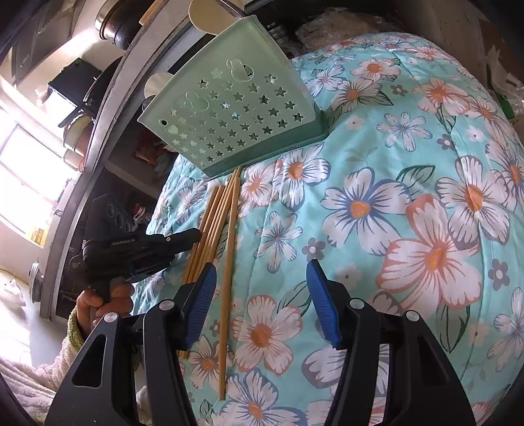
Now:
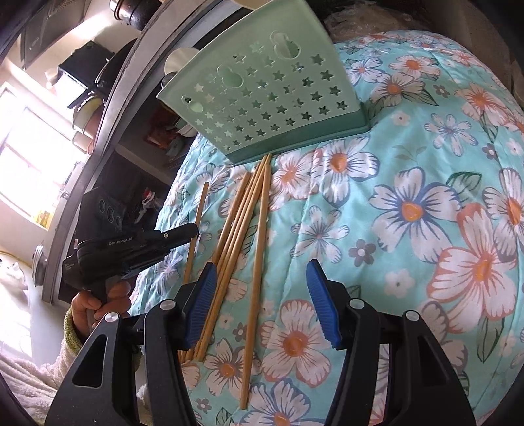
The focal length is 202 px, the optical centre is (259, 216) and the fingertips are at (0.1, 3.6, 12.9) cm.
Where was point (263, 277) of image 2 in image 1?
[232, 277]
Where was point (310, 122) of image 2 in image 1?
[272, 135]
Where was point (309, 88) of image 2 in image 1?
[267, 105]
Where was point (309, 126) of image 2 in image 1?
[272, 139]
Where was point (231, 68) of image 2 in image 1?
[197, 94]
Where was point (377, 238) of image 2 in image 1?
[327, 235]
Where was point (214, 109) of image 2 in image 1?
[187, 130]
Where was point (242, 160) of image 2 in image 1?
[217, 174]
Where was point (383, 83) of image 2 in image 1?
[343, 90]
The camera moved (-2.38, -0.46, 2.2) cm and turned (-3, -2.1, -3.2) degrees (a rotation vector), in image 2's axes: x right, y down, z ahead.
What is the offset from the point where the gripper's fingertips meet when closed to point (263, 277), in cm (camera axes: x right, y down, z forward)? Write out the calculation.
In image 1: (232, 277)
Lens distortion: small
Corrected for the turn = (232, 277) rotated by (3, 2.1, 3.2) degrees = (237, 264)
Disparity in x = 237 − 263 = -26 px
Pixels from centre = 237 − 259 = -22 px
Depth = (focal length × move right − pixels from centre × move ahead) / disparity = (202 × (-2.38) − (-22) × 2.2) / (-26) = (-480.76 − (-48.4)) / (-26) = -432.36 / (-26) = 16.6 cm
Right of the camera ≈ 0.3 cm
Down from the camera ≈ 5.2 cm
From the fingertips = (right, down, depth) − fingertips = (0.3, 5.2, 16.6) − (0.1, 3.6, 12.9) = (0.2, 1.6, 3.7) cm
Would closing now pinch that exact spot? no
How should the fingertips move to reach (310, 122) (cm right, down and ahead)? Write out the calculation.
In image 1: (272, 135)
Lens distortion: too large to triangulate
Estimated depth ≈ 17.6 cm
Right of the camera ≈ 5.0 cm
Down from the camera ≈ -9.2 cm
From the fingertips = (right, down, depth) − fingertips = (5.0, -9.2, 17.6) − (0.1, 3.6, 12.9) = (4.9, -12.8, 4.7) cm
Would closing now pinch that exact spot? no
